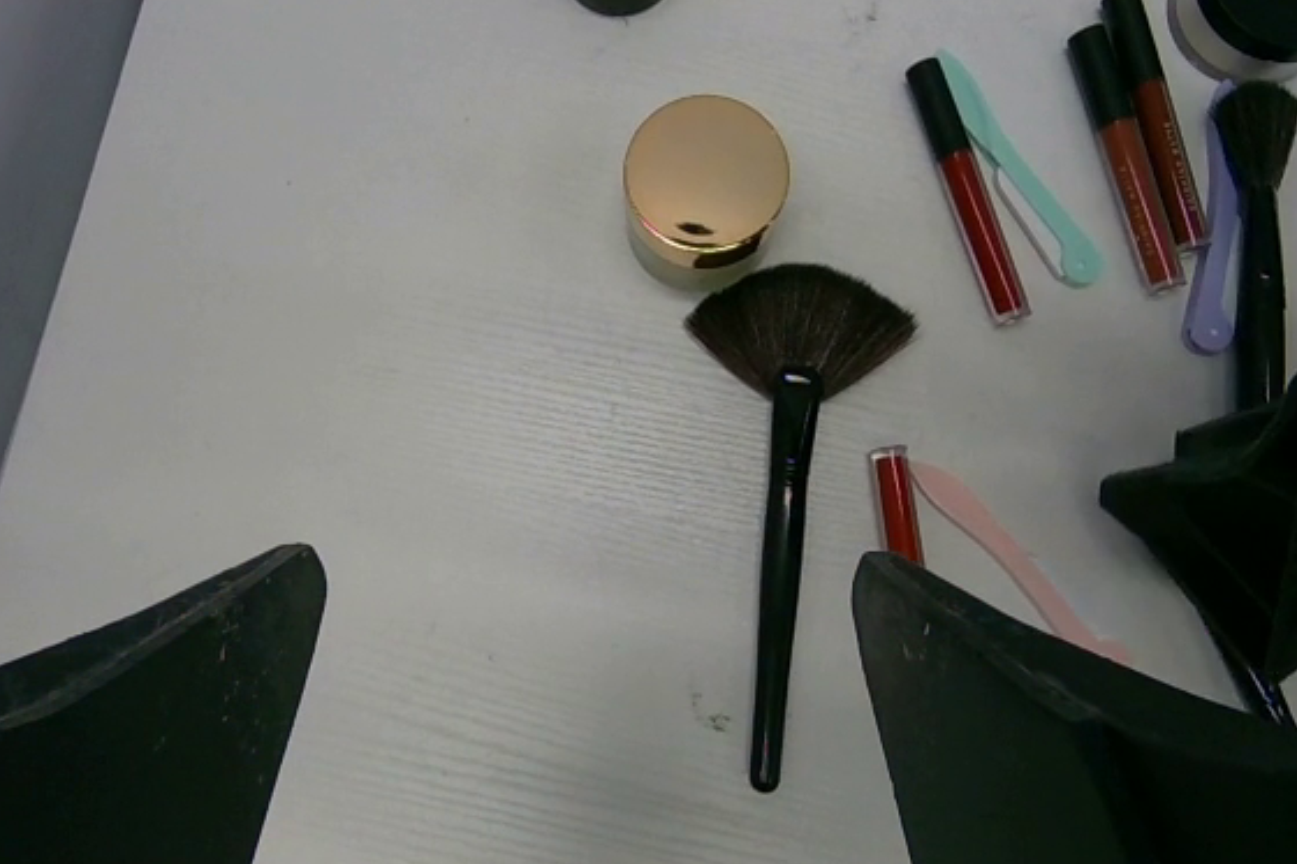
Taking horizontal pixel position as a number rising toward the right, does the gold-lidded compact score higher than the red lip gloss tube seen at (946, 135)?
A. no B. yes
A.
Scanning the image right to left, which of the gold-lidded compact or the red lip gloss tube would the arm reach last?
A. the gold-lidded compact B. the red lip gloss tube
A.
